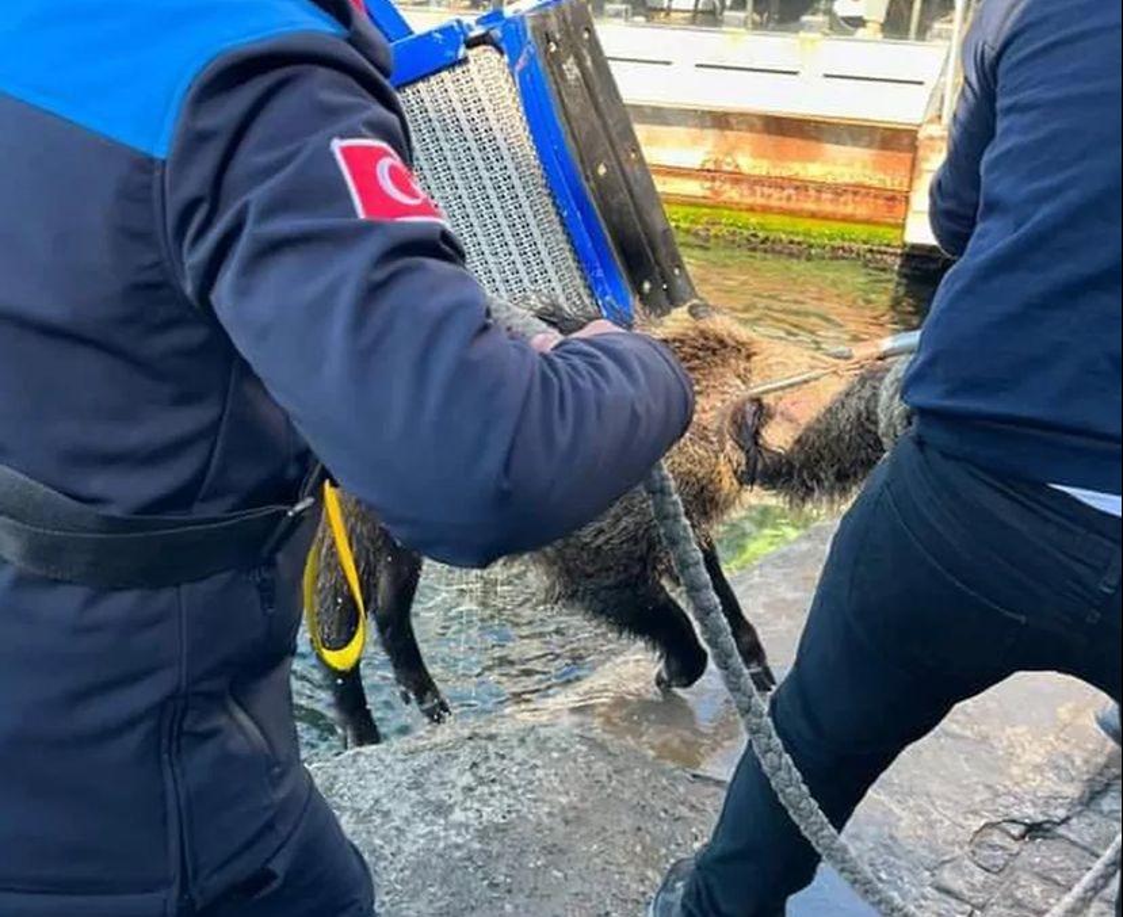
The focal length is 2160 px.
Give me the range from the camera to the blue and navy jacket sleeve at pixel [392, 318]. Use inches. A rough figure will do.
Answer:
I'd say 71 inches.
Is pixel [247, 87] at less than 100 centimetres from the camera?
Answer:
no
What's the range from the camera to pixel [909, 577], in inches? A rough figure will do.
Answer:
Roughly 84 inches from the viewpoint.
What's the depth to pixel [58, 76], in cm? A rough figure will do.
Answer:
About 184 centimetres.
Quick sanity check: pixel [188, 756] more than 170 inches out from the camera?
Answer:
no
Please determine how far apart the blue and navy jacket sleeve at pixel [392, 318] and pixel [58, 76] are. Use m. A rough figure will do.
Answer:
The distance is about 0.36 metres.
